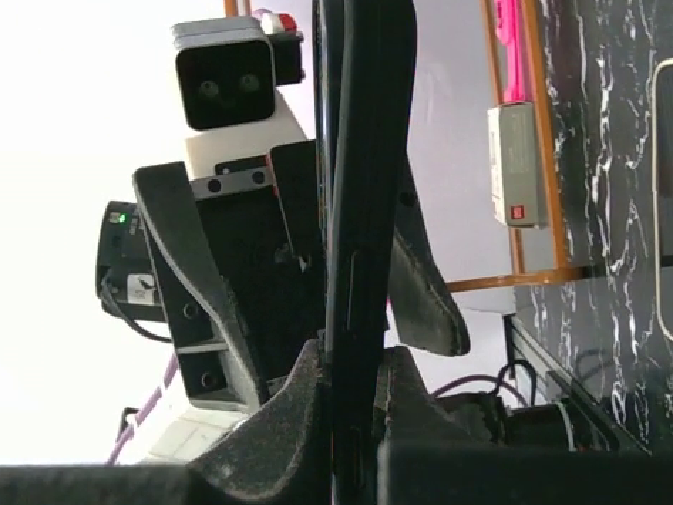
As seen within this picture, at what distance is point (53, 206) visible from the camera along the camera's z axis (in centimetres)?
89.2

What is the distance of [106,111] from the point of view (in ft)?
2.86

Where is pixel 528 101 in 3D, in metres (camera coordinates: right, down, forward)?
(0.177, -0.138, 0.556)

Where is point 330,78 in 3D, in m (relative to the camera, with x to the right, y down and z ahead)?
(-0.001, -0.027, 0.099)

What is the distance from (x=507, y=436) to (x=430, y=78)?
19.31 inches

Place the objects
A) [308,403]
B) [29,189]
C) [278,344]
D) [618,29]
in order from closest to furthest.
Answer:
[308,403] → [278,344] → [618,29] → [29,189]

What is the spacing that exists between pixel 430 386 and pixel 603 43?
1.929ft

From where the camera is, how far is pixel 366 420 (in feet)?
0.34

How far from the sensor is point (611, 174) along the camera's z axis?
1.399ft

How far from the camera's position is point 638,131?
1.233ft

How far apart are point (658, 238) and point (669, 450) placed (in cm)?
14.5

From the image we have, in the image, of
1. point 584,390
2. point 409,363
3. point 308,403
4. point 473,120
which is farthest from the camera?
point 473,120

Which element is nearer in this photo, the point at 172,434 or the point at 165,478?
the point at 165,478

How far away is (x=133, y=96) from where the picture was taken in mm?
867

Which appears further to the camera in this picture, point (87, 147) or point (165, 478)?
point (87, 147)

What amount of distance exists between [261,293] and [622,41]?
28.8cm

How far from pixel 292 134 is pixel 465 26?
0.60 metres

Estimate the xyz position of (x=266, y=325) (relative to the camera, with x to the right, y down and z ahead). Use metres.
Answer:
(-0.029, 0.032, 0.269)

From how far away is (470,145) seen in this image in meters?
0.84

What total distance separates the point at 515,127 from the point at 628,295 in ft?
0.67

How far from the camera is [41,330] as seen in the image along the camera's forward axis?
91.1cm

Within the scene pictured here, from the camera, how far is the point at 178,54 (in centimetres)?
26.6

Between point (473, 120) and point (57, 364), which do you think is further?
point (57, 364)
